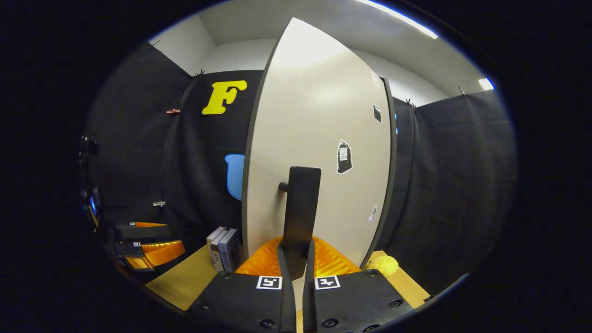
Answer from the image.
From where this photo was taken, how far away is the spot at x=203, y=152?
28.4 in, roughly.
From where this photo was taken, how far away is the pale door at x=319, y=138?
6.9 in, roughly.
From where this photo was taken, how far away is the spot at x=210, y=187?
28.1 in, roughly.
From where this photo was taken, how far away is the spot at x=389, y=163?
12.5 in, roughly.
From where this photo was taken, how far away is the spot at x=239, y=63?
31.6 in, roughly.
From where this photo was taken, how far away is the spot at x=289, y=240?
4.5 in, roughly.
